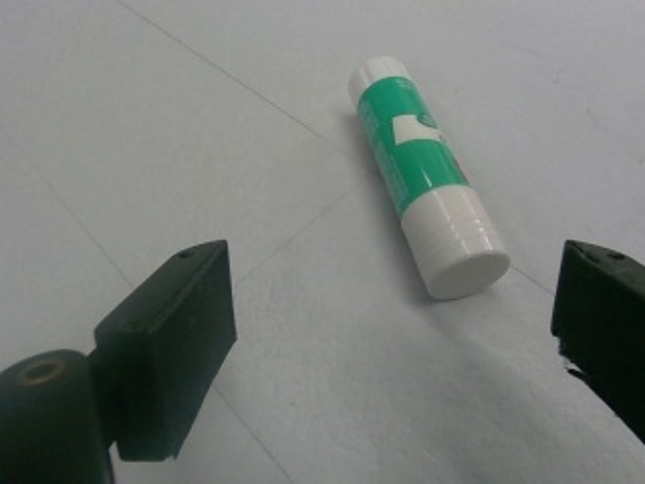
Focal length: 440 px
The desk at [79, 122] is how far from the glue stick at [422, 172]?
approximately 15.8 centimetres
Tell me the distance from the camera to the glue stick at [422, 172].
approximately 13.4 centimetres
Which is the more faraway one, the desk at [79, 122] or the spot at [218, 424]?
the desk at [79, 122]
Is the spot at [496, 57] more in the foreground than the spot at [535, 128]? Reply YES or NO.
NO
Find the depth of the spot at [466, 142].
approximately 17.3 centimetres
Determine whether the spot at [440, 43] is positioned at a distance of less than 40 centimetres from the camera. Reply YES or NO.
YES
From the camera, how far is the spot at [551, 45]?
approximately 20.4 centimetres
Say the depth of the spot at [412, 85].
approximately 16.1 centimetres
